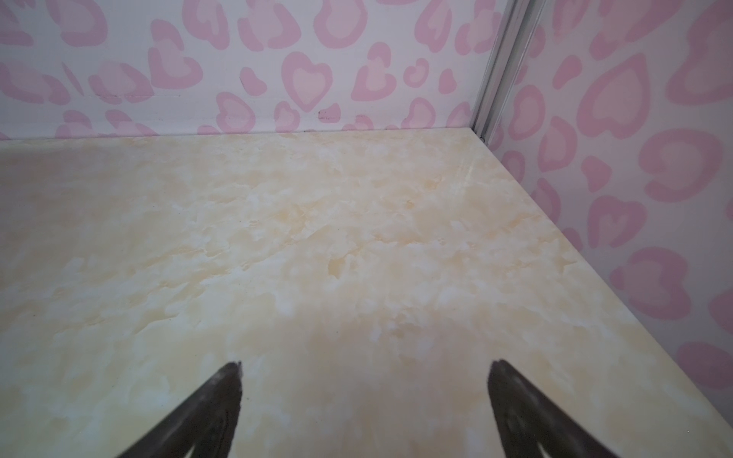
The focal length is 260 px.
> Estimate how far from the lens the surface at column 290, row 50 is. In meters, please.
0.354 m
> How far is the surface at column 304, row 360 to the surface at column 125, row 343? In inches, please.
4.8 in
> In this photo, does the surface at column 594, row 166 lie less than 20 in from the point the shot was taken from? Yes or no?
Yes
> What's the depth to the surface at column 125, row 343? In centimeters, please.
17.3 cm
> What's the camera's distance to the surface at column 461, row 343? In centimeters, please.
18.8 cm
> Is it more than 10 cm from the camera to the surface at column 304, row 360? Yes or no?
Yes
